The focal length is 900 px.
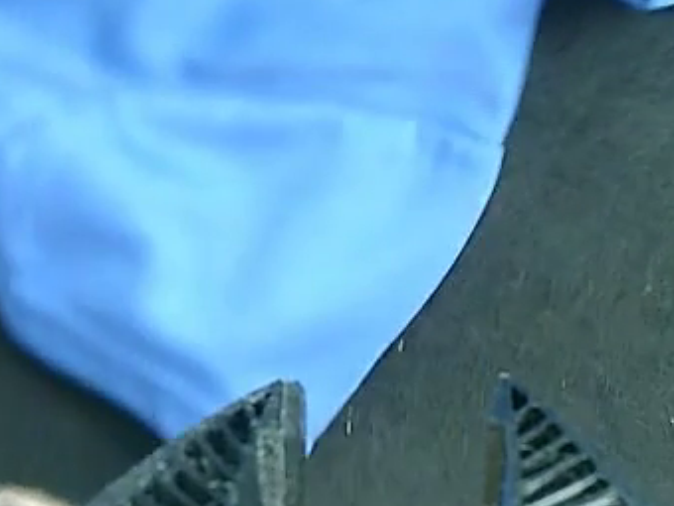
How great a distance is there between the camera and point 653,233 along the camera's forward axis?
24.8 cm

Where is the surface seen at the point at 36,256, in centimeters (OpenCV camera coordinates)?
(-7.4, 0.1, 22.2)

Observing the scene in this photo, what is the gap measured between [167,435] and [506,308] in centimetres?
9.7

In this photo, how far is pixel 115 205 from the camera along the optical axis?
222 mm

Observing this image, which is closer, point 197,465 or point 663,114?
point 197,465

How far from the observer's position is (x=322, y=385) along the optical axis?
0.24 meters

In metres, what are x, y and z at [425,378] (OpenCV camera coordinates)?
(0.024, 0.034, 0.245)

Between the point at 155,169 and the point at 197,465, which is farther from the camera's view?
the point at 155,169

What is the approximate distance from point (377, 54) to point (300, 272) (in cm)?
5.9

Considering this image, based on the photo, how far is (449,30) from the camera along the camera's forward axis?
0.23 meters

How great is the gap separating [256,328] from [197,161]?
0.149 feet

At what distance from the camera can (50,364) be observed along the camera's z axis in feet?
0.76

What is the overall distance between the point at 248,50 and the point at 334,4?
24mm

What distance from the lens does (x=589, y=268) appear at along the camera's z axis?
24.7 cm

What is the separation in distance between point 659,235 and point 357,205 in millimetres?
85

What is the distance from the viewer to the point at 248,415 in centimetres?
12.1

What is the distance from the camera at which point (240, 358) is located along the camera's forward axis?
0.764ft

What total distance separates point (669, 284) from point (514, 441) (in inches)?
6.09

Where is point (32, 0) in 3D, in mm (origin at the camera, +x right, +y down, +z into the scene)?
(-73, -60, 217)

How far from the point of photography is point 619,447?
0.26 m
